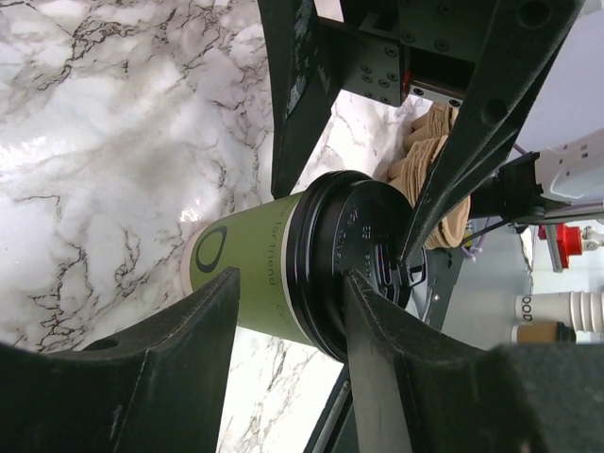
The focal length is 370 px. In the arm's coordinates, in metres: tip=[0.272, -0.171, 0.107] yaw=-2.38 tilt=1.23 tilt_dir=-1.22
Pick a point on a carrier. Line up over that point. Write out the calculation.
Carrier: pixel (414, 172)
Where the gripper would land: (288, 277)
Error right in the picture ≈ 0.222 m
Error up in the picture ≈ 0.111 m
Picture right, in the arm's axes = (cos(yaw), sin(yaw)) = (cos(-2.38), sin(-2.38)) = (-0.724, -0.690)
Picture up, in the arm's axes = (-sin(yaw), cos(yaw)) = (0.690, -0.724)
Move = error right * picture right + error up * picture up = 0.222 * (-0.724, -0.690) + 0.111 * (0.690, -0.724) = (-0.084, -0.234) m
Target = tip + move = (0.272, -0.171) + (-0.084, -0.234) = (0.188, -0.405) m
Distance to move = sqrt((-0.084)^2 + (-0.234)^2) = 0.249 m
Lined up to begin with (within 0.02 m)? 0.249 >= 0.02, so no
